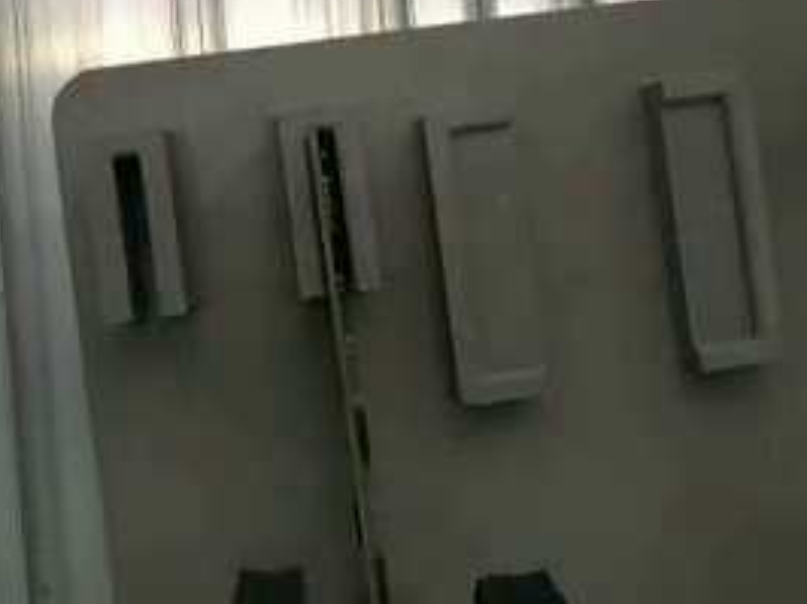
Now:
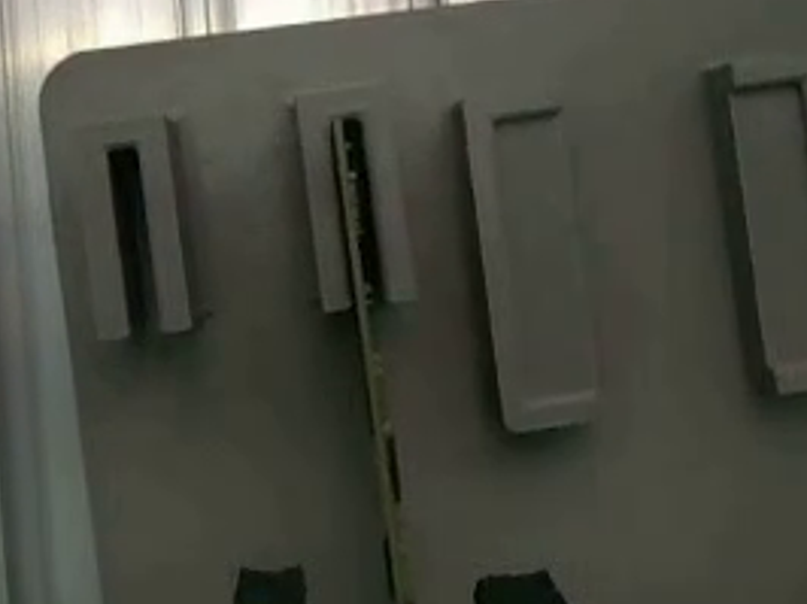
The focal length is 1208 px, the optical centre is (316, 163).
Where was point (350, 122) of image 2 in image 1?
[324, 134]
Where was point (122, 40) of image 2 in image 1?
[125, 59]
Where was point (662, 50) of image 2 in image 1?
[604, 67]
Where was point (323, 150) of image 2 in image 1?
[300, 158]
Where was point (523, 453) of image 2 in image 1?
[478, 424]
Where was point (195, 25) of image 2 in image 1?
[190, 45]
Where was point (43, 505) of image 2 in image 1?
[56, 471]
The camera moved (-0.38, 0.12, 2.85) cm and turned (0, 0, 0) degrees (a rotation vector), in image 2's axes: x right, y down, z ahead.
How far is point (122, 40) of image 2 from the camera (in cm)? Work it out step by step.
Same point in image 1: (125, 59)
Lens distortion: small
With the camera's turn undone = (125, 59) rotated by (0, 0, 0) degrees = (125, 59)
Disparity in y = 59 − 40 = 19 px
Pixels from centre = 59 − 163 = -104 px
Depth = (focal length × move down − pixels from centre × move ahead) / disparity = (1208 × 0.12 − (-104) × 2.85) / 19 = (144.96 − (-296.4)) / 19 = 441.36 / 19 = 23.2 cm
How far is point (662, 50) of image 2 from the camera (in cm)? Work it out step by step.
Same point in image 1: (604, 67)
Lens distortion: small
With the camera's turn undone = (604, 67) rotated by (0, 0, 0) degrees = (604, 67)
Disparity in x = 604 − 662 = -58 px
Pixels from centre = 604 − 316 = 288 px
Depth = (focal length × move right − pixels from centre × move ahead) / disparity = (1208 × (-0.38) − 288 × 2.85) / (-58) = (-459.04 − 820.8) / (-58) = -1279.84 / (-58) = 22.1 cm
